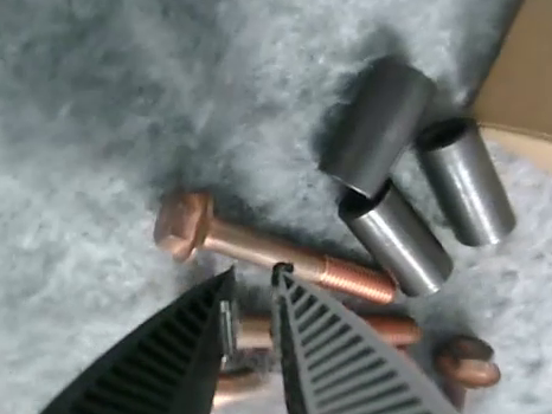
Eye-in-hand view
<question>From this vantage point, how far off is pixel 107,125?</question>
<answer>roughly 133 mm</answer>
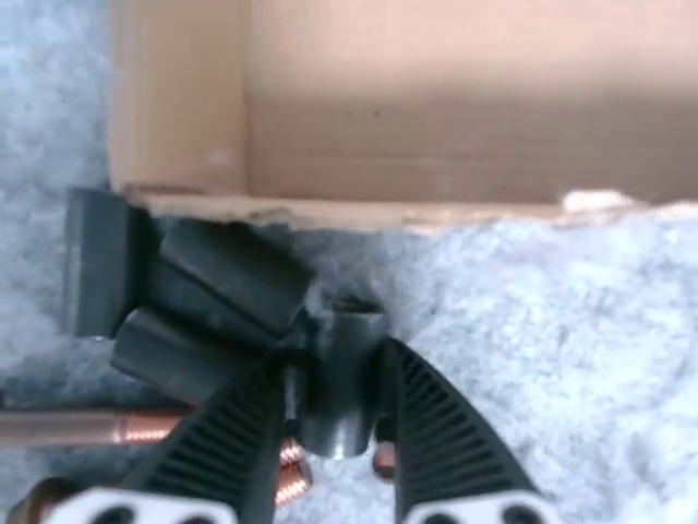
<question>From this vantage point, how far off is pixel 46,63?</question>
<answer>roughly 122 mm</answer>
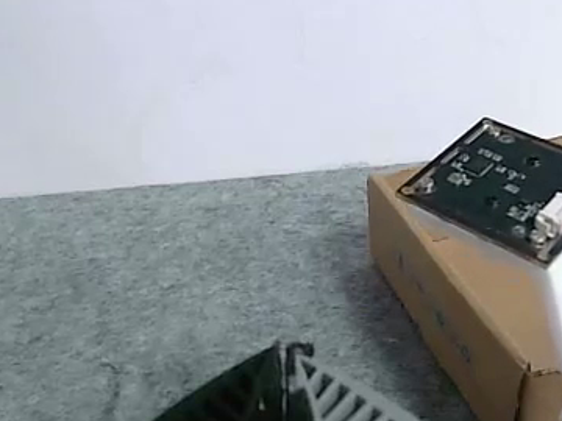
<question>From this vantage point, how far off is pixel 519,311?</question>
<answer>roughly 322 mm</answer>
